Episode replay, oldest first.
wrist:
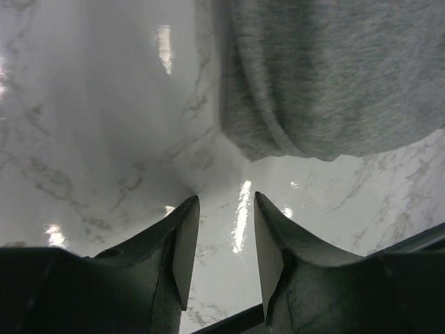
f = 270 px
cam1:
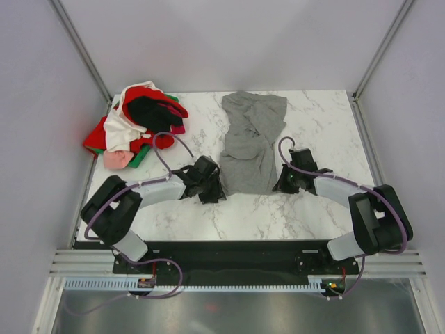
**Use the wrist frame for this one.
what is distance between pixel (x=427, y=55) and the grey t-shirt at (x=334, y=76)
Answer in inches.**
2.4

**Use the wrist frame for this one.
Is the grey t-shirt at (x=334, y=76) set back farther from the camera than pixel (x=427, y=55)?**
no

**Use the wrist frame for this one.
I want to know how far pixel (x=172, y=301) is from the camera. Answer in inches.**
3.3

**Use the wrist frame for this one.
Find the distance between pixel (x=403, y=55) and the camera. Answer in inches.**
4.4

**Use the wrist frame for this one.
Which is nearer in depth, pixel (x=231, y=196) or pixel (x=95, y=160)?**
pixel (x=95, y=160)

